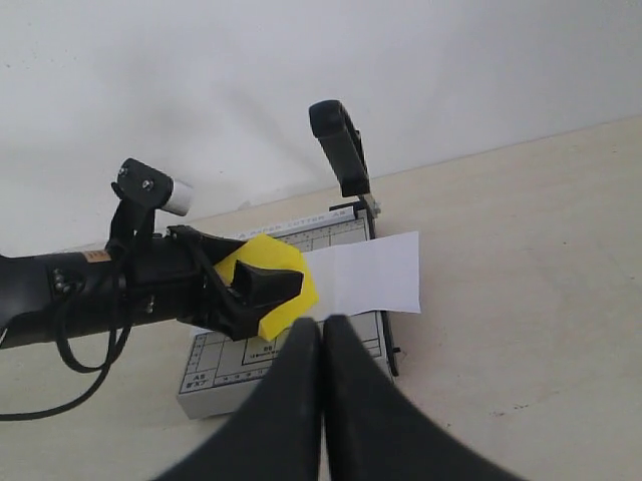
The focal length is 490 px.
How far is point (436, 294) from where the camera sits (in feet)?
1.545

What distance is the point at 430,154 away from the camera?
669 millimetres

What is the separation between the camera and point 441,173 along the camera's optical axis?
65.2 centimetres

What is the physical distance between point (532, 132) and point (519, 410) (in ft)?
1.332

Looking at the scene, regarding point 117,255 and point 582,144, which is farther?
point 582,144

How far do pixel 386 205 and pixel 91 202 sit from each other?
0.435m

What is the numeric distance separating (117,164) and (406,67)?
41.3 centimetres

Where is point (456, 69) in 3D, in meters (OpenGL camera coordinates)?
(0.166, 0.182, -0.601)

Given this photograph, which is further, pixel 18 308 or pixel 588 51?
pixel 588 51

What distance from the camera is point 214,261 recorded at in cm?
43.1

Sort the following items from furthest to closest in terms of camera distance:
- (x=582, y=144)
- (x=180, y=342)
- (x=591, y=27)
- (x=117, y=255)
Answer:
1. (x=582, y=144)
2. (x=591, y=27)
3. (x=180, y=342)
4. (x=117, y=255)

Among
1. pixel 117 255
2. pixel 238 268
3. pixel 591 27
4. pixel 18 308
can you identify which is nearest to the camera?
pixel 18 308

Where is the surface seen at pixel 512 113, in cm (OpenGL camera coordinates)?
(24.4, 13.5, -63.1)

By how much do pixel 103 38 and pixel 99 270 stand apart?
0.387 meters

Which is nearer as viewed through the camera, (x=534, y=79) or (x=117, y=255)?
(x=117, y=255)

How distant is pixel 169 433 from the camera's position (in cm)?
42.5

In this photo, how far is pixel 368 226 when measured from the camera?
53.1 cm

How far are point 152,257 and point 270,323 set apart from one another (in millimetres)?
121

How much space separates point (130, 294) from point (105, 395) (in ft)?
0.698

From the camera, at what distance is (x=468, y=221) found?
548 mm

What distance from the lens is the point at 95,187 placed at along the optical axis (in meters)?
0.719

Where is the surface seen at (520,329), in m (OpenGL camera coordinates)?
(0.166, -0.091, -0.411)

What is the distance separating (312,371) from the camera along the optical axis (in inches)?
3.57
